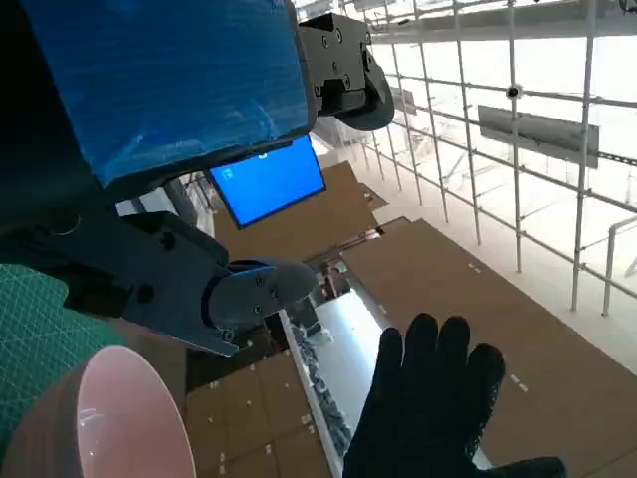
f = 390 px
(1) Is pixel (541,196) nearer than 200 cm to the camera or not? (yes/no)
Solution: no
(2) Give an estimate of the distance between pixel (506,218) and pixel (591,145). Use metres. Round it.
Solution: roughly 1.07 m
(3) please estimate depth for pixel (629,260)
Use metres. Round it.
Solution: I'd estimate 2.82 m.
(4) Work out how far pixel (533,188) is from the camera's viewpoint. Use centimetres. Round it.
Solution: I'd say 346 cm.
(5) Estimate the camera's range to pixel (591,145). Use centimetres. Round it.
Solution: 284 cm.
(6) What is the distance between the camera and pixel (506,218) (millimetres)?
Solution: Roughly 3784 mm.
